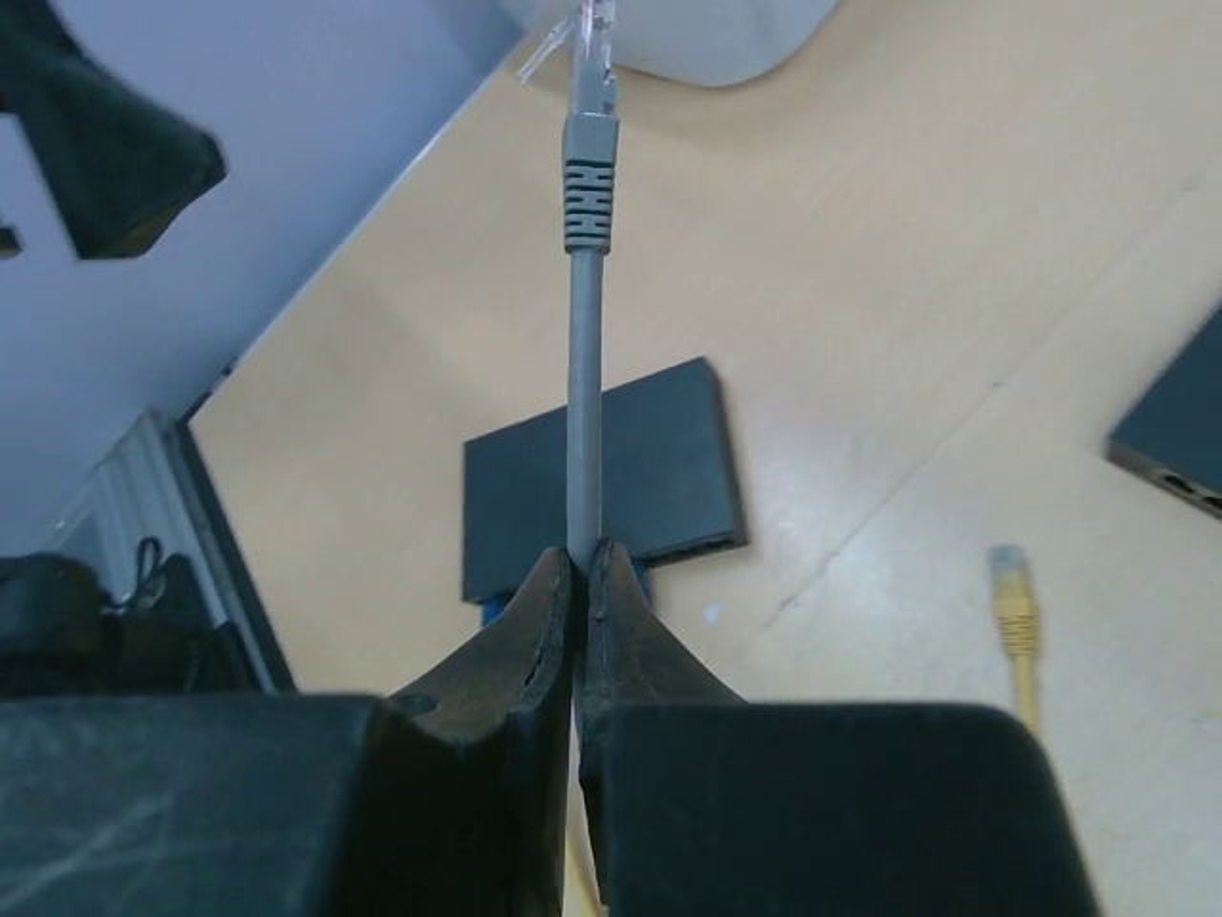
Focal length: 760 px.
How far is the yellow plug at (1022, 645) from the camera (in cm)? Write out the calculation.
True size ≈ 6.9 cm
Opposite edges: (1003, 547), (1038, 721)
Apparent size = sqrt((1038 - 1003)^2 + (721 - 547)^2) = 177 px
Distance = focal length * true size / apparent size = 760 * 6.9 / 177 = 29.6 cm
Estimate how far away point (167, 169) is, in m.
0.226
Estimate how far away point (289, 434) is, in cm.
58.2
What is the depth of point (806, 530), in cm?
35.8
